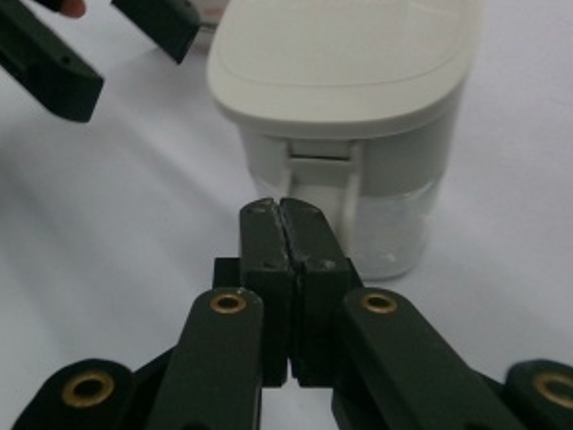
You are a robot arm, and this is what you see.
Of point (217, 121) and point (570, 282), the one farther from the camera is point (217, 121).
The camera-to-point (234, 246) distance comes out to 22 cm.
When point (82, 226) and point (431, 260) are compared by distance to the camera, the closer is point (431, 260).
